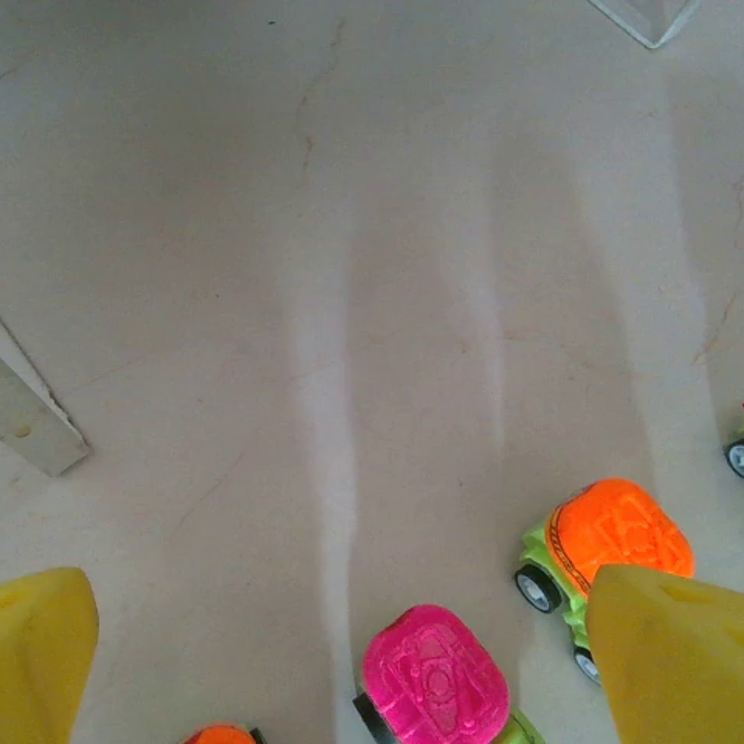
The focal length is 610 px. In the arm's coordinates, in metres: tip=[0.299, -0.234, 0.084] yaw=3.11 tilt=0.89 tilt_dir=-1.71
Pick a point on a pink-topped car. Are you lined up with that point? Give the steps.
Pink-topped car: at (439, 690)
Spot straight below the gripper: (306, 621)
Gap right in the image ~ 0.024 m
Gap up in the image ~ -0.014 m
Image right, in the arm's axes = (cos(yaw), sin(yaw)) = (cos(3.11), sin(3.11)) = (-1.000, 0.032)
Image up, in the arm's axes = (-sin(yaw), cos(yaw)) = (-0.032, -1.000)
Move = gap right * image right + gap up * image up = 0.024 * (-1.000, 0.032) + (-0.014) * (-0.032, -1.000) = (-0.024, 0.015) m
Target = tip + move = (0.299, -0.234) + (-0.024, 0.015) = (0.275, -0.219) m
Length of the move = sqrt((-0.024)**2 + 0.015**2) = 0.028 m
Lined up (within 0.02 m)? 0.028 >= 0.02, so no
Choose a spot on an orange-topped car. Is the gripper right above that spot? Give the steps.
Orange-topped car: at (611, 523)
Spot straight below the gripper: (306, 621)
Gap right in the image ~ 0.066 m
Gap up in the image ~ 0.018 m
Image right, in the arm's axes = (cos(yaw), sin(yaw)) = (cos(3.11), sin(3.11)) = (-1.000, 0.032)
Image up, in the arm's axes = (-sin(yaw), cos(yaw)) = (-0.032, -1.000)
Move = gap right * image right + gap up * image up = 0.066 * (-1.000, 0.032) + 0.018 * (-0.032, -1.000) = (-0.067, -0.016) m
Target = tip + move = (0.299, -0.234) + (-0.067, -0.016) = (0.232, -0.250) m
Length of the move = sqrt((-0.067)**2 + (-0.016)**2) = 0.069 m
Lined up (within 0.02 m)? 0.069 >= 0.02, so no
